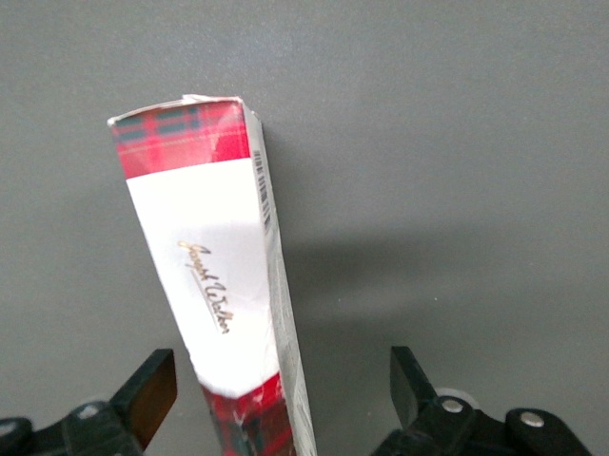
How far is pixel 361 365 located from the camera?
0.795 ft

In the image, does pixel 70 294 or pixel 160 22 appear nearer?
pixel 160 22

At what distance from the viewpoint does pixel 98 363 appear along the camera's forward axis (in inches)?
9.24

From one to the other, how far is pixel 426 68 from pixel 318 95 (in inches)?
2.46

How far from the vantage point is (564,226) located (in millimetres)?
228

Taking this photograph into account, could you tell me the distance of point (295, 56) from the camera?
0.20 m

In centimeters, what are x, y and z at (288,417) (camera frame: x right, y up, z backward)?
(-0.7, -6.8, -13.5)

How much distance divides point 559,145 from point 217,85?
0.661ft

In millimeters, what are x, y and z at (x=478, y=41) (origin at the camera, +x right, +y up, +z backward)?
(95, 107, -204)

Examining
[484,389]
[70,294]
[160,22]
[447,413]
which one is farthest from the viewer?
[484,389]

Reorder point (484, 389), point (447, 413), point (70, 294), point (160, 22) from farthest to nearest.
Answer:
point (484, 389) → point (70, 294) → point (160, 22) → point (447, 413)

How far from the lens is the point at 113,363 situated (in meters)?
0.23

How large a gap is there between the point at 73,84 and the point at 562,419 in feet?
1.24

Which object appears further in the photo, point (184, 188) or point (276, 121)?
point (276, 121)

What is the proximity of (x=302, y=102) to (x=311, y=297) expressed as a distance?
0.12 metres

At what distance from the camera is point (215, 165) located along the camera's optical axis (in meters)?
0.11

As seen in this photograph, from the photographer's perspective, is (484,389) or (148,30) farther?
(484,389)

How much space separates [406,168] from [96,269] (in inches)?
7.69

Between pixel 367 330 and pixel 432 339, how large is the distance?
0.143 feet

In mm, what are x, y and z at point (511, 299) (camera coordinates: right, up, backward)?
(132, -43, -237)

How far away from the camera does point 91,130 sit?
0.675 feet

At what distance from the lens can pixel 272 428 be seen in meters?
0.13

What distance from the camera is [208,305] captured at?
0.12 meters
